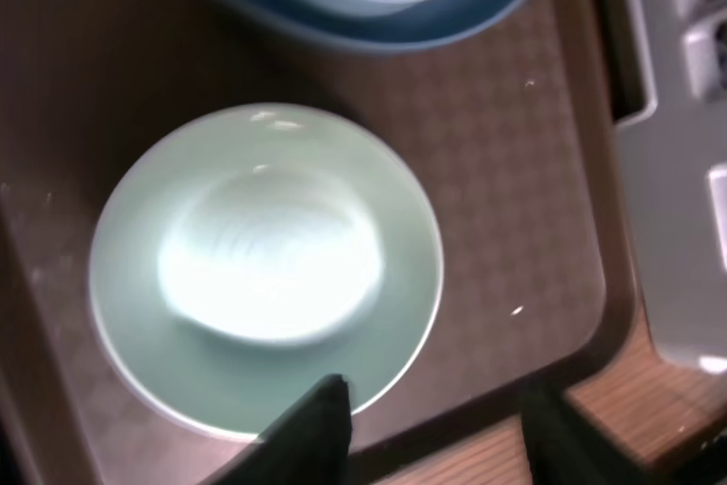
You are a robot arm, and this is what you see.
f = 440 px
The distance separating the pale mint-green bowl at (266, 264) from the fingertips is thirteen centimetres.
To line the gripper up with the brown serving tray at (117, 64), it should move twelve centimetres to the left and six centimetres up.
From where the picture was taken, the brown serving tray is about seventeen centimetres away.
